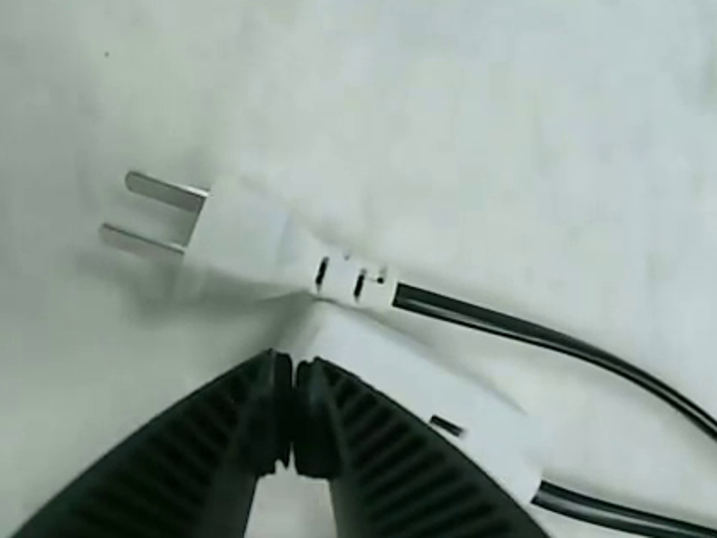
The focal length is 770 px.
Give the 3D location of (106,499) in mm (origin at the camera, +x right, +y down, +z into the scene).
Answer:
(-32, 29, 96)

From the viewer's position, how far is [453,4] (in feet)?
0.505

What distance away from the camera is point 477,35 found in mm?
155

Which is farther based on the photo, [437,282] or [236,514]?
[437,282]

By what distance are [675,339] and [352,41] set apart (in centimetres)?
9.0

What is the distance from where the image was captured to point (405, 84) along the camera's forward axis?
155mm

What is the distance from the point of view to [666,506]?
0.166 m

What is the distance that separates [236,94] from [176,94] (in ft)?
0.039

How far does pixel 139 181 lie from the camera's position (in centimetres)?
15.1

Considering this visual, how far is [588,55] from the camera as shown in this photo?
156 millimetres

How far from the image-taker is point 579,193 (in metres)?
0.159

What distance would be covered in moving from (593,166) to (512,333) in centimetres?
3.8

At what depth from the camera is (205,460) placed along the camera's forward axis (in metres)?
0.107

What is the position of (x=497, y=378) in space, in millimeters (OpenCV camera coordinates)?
(29, 23, 161)

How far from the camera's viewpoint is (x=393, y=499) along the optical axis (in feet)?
0.319

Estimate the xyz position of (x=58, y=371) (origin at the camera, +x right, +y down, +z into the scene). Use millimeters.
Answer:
(-61, 21, 155)

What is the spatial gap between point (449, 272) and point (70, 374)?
0.080 meters

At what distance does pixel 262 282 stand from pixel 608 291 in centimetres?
7.2

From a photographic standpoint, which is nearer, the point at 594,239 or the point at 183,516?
the point at 183,516
